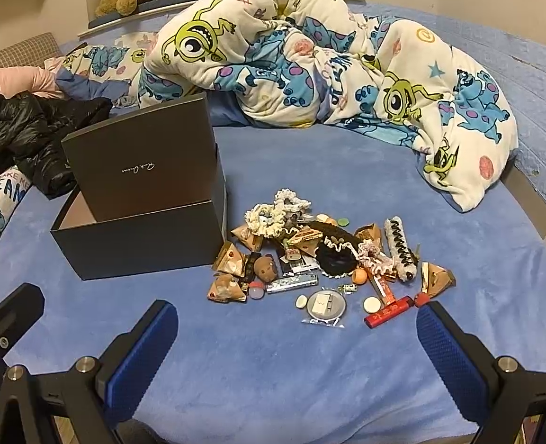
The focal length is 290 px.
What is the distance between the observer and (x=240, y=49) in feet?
2.488

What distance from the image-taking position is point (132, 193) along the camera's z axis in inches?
21.61

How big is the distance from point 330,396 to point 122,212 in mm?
530

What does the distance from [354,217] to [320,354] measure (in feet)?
0.917

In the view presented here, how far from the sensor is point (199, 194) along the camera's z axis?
58.4 cm

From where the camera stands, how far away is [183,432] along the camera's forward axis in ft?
0.925

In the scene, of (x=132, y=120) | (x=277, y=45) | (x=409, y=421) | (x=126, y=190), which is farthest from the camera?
(x=277, y=45)

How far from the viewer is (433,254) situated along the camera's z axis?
0.446 m

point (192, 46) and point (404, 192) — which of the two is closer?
point (404, 192)

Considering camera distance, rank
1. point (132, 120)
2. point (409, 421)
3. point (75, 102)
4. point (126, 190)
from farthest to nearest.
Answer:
point (75, 102)
point (126, 190)
point (132, 120)
point (409, 421)

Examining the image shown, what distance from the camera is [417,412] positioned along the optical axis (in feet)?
0.884

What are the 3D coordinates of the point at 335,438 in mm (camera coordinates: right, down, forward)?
(68, 258, 269)

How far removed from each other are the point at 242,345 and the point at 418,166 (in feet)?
1.885

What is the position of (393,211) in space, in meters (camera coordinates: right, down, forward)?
(0.237, -0.020, 0.541)

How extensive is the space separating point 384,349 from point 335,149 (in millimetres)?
547

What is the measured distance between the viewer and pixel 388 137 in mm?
770

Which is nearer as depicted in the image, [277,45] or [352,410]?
[352,410]

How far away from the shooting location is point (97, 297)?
1.448ft

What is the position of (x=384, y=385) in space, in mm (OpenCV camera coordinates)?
(136, 208, 305)

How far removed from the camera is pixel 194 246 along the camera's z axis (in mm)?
454

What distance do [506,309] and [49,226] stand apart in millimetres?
999

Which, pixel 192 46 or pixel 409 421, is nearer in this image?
pixel 409 421

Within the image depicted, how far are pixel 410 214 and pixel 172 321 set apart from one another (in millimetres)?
526
